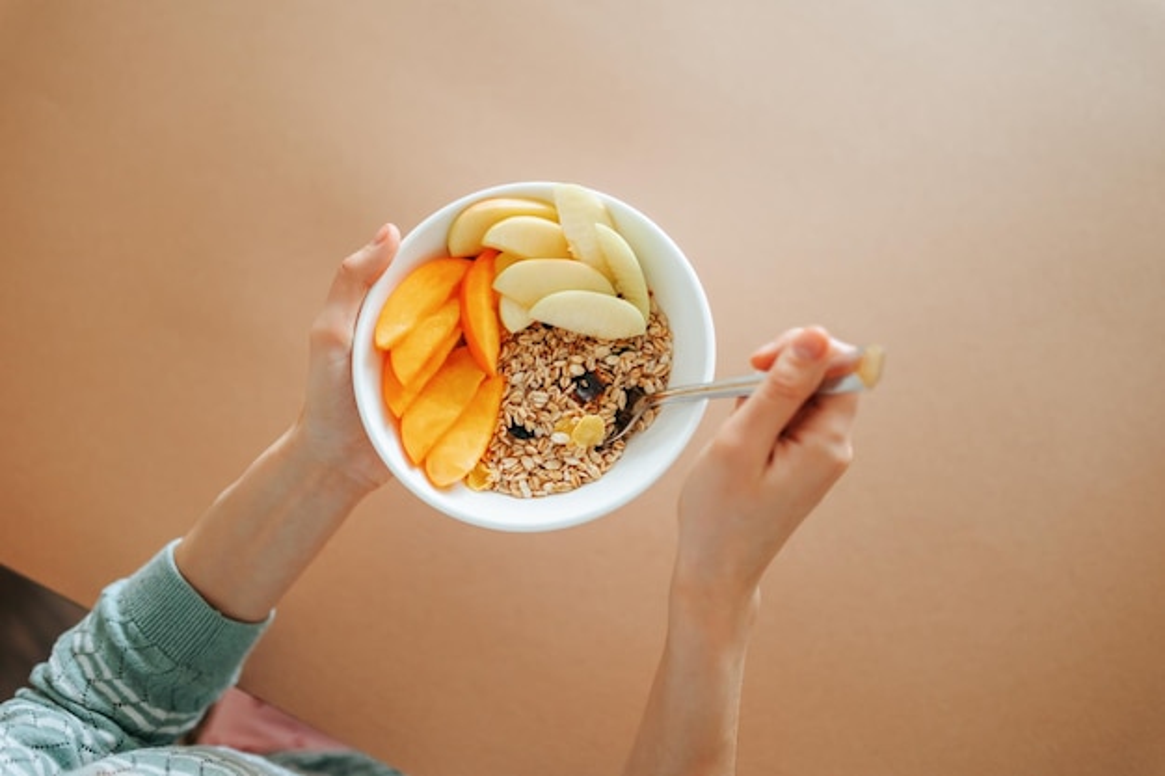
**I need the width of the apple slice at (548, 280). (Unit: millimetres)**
17 millimeters.

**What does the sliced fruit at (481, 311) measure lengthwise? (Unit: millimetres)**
58 millimeters.

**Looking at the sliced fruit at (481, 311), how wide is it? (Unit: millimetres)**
16 millimeters.

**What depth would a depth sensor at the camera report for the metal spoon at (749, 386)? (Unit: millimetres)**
642 millimeters.

